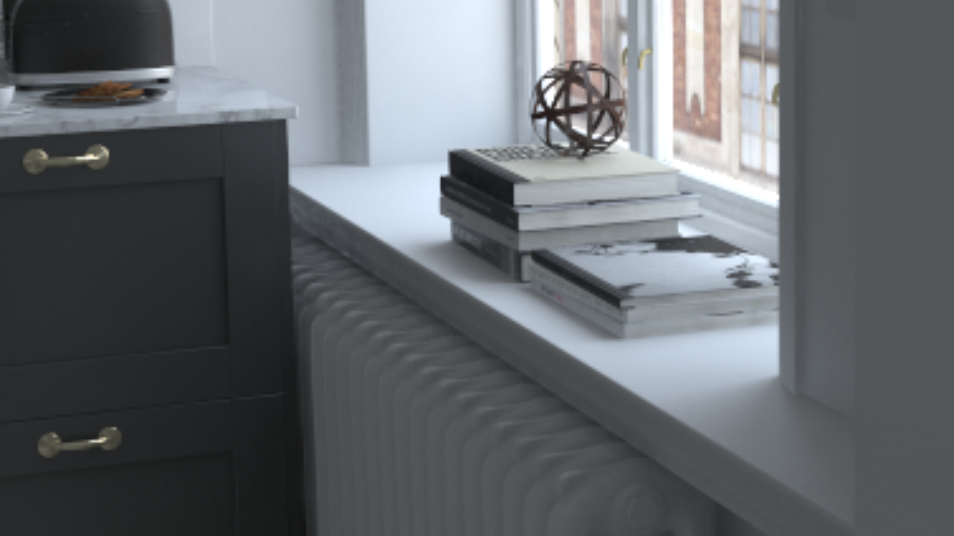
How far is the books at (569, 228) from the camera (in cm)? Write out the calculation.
Edges: (441, 213), (699, 216)
Actual size: about 39.0 cm
Apparent size = sqrt((699 - 441)^2 + (216 - 213)^2) = 258 px
Focal length: about 2240 px
Distance = focal length * actual size / apparent size = 2240 * 39.0 / 258 = 338.6 cm
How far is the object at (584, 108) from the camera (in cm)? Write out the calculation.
Edges: (578, 59), (578, 157)
Actual size: about 14.7 cm
Apparent size = 157 - 59 = 98 px
Distance = focal length * actual size / apparent size = 2240 * 14.7 / 98 = 336.0 cm
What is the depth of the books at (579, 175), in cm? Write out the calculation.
Edges: (450, 175), (677, 175)
Actual size: about 34.2 cm
Apparent size = 677 - 450 = 227 px
Distance = focal length * actual size / apparent size = 2240 * 34.2 / 227 = 337.5 cm
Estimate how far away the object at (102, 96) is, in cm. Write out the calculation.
Edges: (41, 100), (162, 90)
Actual size: about 20.4 cm
Apparent size = sqrt((162 - 41)^2 + (100 - 90)^2) = 121 px
Distance = focal length * actual size / apparent size = 2240 * 20.4 / 121 = 377.7 cm
